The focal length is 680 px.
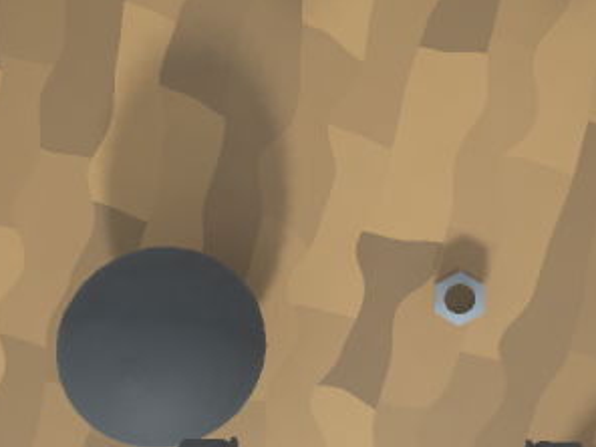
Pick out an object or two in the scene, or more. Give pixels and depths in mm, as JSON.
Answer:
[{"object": "nut", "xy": [464, 311], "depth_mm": 222}, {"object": "ball", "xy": [160, 347], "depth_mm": 183}]

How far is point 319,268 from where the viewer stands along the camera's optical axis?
23.3 centimetres

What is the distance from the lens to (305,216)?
231mm

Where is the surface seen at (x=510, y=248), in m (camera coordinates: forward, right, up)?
(0.223, 0.072, -0.009)

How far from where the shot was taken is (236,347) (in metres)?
0.192

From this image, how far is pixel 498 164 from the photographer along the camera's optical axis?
0.721 feet

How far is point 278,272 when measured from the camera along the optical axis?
235mm

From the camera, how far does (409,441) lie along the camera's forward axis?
9.32 inches

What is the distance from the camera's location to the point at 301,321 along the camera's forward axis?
0.774 feet

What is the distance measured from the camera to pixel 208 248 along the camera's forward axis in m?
0.237
